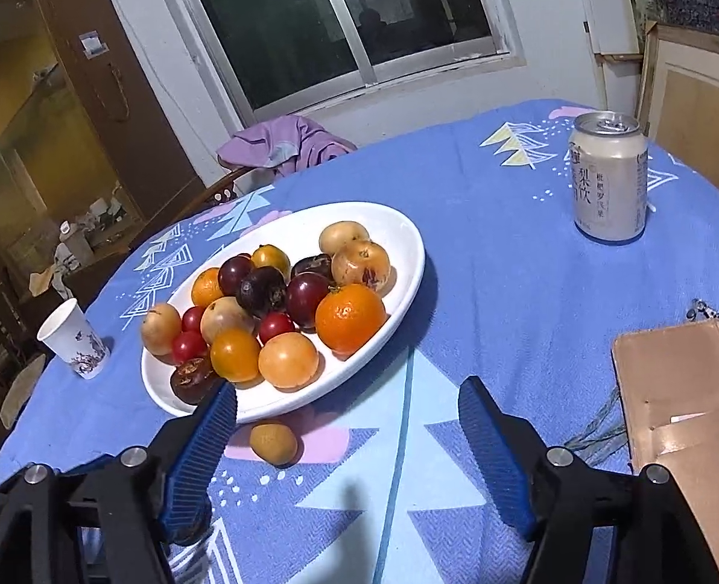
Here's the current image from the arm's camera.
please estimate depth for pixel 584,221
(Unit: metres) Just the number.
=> 0.249
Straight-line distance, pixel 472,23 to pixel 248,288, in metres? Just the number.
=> 1.381
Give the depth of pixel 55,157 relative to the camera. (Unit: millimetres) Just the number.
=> 1062
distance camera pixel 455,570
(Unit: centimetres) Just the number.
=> 12.6
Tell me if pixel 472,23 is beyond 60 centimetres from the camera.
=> Yes.
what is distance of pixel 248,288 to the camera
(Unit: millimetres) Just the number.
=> 278
